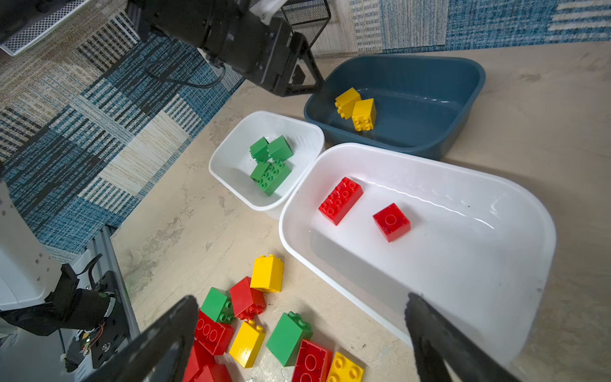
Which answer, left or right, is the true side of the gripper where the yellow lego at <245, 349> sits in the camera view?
left

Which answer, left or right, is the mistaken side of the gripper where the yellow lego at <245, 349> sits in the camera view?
right

